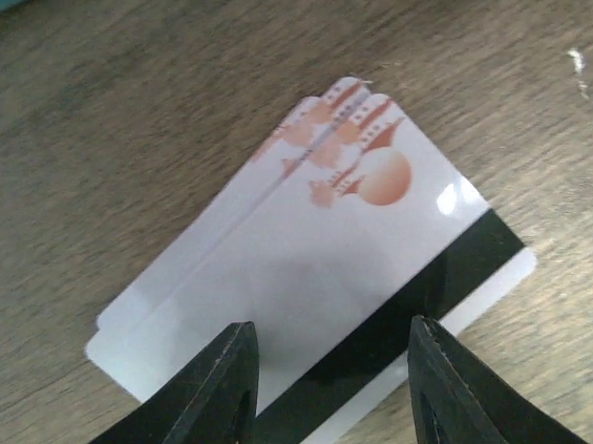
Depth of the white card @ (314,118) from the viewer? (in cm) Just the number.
9

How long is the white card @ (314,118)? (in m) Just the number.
0.09

